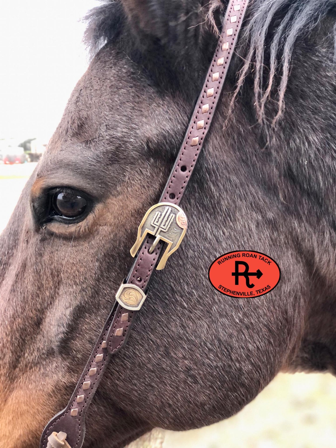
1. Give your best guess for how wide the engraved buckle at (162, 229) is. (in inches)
Roughly 1.5in.
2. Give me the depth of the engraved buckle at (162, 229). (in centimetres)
About 40.4cm.
